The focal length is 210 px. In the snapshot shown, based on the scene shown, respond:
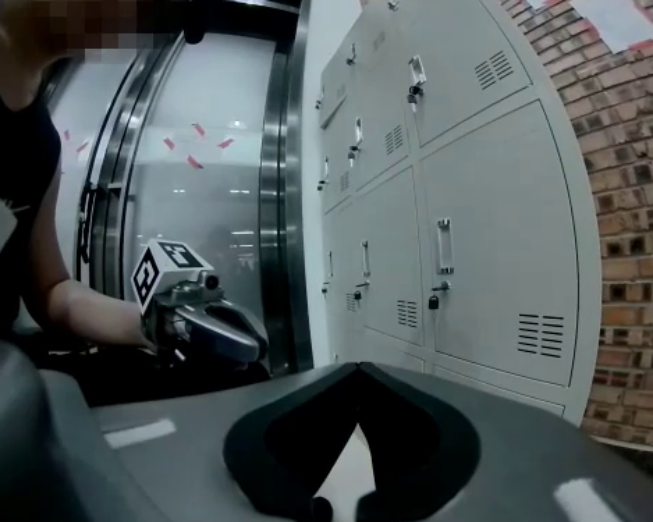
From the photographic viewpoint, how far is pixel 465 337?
306mm

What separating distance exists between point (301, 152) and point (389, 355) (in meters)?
0.967

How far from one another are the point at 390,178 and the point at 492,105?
11.51 inches

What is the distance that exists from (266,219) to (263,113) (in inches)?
26.73

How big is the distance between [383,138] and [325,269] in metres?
0.592

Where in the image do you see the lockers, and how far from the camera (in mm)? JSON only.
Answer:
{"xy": [475, 235], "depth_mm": 291}

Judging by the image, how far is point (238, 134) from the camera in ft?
3.570

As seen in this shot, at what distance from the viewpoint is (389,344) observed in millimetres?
517

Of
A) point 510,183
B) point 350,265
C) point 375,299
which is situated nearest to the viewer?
point 510,183

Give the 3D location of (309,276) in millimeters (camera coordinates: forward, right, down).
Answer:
(953, -76, 69)

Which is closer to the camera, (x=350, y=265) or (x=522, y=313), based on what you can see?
(x=522, y=313)

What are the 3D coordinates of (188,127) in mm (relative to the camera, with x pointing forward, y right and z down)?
(1005, -799, -742)

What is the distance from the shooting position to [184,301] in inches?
9.05

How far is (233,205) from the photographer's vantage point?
3.481ft

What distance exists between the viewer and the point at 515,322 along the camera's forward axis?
22.4 centimetres

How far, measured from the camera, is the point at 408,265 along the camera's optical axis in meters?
0.450

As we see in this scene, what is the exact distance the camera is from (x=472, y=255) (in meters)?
0.298

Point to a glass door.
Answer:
(195, 180)

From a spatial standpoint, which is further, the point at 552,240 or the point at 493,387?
the point at 493,387
